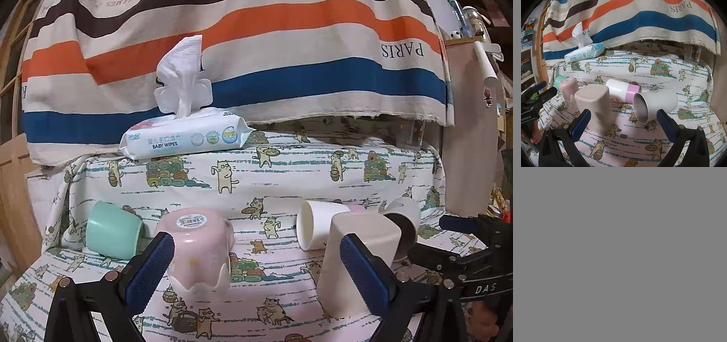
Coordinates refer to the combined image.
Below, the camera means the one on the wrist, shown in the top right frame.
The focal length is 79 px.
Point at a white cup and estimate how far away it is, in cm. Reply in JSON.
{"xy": [621, 91], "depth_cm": 23.9}
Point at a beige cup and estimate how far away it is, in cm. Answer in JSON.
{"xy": [595, 106], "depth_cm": 12.7}
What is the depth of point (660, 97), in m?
0.167
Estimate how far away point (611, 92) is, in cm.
24.4
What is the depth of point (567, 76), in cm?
38.4
